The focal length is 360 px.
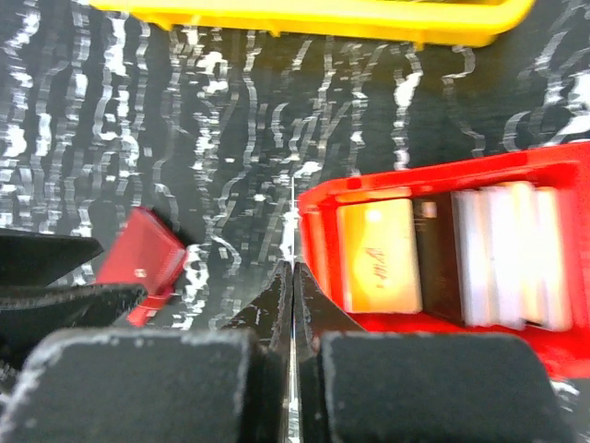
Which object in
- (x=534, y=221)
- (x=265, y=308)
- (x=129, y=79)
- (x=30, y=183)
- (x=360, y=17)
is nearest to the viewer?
(x=265, y=308)

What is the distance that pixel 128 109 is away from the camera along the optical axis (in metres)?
0.394

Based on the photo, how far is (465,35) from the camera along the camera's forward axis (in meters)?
0.252

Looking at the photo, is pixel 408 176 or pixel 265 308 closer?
pixel 265 308

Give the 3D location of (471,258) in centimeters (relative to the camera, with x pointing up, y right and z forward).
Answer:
(-2.1, 10.9, 22.7)

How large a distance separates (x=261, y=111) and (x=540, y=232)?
0.243 meters

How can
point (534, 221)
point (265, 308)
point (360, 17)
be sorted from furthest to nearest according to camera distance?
point (360, 17) > point (534, 221) > point (265, 308)

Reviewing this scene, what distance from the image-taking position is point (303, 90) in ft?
1.049

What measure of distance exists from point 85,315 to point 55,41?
1.285 ft

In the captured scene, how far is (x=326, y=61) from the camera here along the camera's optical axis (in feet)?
1.022

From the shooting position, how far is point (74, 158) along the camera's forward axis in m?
0.425

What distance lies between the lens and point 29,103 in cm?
45.4

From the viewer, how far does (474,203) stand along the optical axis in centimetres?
22.7

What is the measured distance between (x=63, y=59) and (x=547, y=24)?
0.498 m

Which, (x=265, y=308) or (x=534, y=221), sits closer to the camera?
(x=265, y=308)

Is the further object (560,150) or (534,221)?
(534,221)

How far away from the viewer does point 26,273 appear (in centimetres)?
26.8

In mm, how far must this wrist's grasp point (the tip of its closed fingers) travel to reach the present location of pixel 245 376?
110

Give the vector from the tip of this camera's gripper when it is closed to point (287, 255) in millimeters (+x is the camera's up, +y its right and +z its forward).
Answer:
(-7, -9, 176)

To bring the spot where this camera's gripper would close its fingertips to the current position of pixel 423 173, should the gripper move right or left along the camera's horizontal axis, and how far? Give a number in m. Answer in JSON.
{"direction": "right", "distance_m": 0.081}

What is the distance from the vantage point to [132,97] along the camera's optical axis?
392 mm

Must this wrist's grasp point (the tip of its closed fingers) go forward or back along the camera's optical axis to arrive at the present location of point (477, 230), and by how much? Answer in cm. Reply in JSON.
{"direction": "forward", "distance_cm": 7.7}

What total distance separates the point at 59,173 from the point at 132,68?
15.9 cm

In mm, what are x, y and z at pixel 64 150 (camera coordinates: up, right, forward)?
(90, -281, 430)

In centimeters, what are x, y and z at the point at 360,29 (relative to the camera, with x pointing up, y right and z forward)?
(15.4, 4.9, 28.2)

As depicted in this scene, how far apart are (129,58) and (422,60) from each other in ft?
1.015
